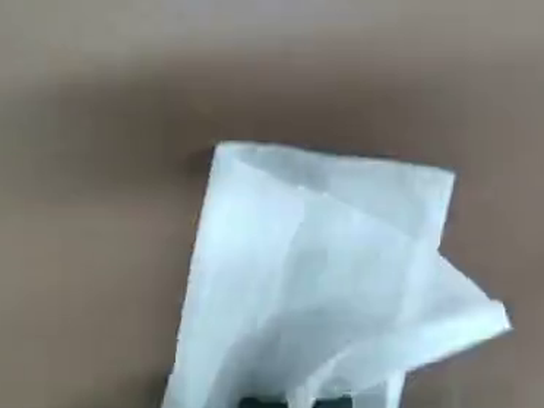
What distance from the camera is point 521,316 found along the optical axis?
6.15 inches

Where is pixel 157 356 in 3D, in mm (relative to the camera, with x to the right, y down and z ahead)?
(-33, 44, 163)

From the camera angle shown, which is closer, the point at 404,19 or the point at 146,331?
the point at 404,19

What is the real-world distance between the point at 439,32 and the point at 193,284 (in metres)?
0.090

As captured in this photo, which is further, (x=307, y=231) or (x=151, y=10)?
(x=307, y=231)

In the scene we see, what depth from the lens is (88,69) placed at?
0.139 metres

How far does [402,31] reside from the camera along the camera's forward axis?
0.134 m

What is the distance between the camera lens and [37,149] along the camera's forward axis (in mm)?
145

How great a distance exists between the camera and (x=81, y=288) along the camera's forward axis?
157 mm

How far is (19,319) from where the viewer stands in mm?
160

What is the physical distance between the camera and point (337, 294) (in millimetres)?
158

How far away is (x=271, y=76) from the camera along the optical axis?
0.454 feet

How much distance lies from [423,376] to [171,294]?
78 mm

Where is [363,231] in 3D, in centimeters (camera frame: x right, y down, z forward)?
(2.5, 0.8, 15.4)

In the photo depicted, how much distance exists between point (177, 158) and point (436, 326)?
8.6 centimetres

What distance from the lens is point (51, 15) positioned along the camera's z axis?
0.446ft

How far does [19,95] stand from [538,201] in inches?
5.22

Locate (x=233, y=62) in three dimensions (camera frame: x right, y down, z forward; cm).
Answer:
(-0.9, -3.3, 13.8)

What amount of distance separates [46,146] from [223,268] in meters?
0.053

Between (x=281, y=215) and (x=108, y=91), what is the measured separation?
0.052 metres
